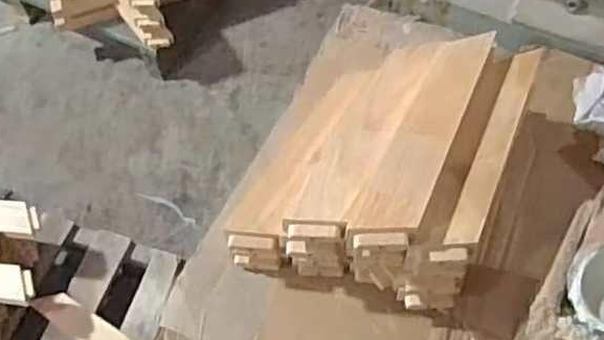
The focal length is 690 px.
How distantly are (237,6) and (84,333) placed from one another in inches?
37.20

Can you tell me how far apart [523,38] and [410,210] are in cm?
39.7

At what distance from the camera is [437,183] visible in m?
0.698

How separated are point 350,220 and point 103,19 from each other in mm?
1221

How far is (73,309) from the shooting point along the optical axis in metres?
1.384

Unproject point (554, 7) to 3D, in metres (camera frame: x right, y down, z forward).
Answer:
(0.351, -0.226, 0.953)

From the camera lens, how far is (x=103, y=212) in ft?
5.327

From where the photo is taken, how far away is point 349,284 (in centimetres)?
81.1

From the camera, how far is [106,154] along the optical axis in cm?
169.8

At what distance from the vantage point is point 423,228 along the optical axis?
0.691 m

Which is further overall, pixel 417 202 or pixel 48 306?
pixel 48 306

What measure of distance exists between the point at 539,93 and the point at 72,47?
1.284 metres

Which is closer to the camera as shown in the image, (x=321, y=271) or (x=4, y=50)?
(x=321, y=271)

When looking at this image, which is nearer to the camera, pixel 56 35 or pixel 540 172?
pixel 540 172

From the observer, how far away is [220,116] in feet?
5.654

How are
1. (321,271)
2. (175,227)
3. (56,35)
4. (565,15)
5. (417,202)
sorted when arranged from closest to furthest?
(417,202), (321,271), (565,15), (175,227), (56,35)

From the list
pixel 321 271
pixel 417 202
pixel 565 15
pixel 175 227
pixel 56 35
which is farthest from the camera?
pixel 56 35

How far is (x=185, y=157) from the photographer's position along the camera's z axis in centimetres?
169.2

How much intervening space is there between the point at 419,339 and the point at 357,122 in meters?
0.255

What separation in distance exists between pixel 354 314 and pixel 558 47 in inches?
18.48

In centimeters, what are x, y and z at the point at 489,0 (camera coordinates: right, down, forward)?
(26.4, -23.9, 96.8)

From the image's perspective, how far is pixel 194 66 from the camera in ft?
5.852

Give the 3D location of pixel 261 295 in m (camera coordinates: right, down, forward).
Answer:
(-0.048, 0.148, 0.806)
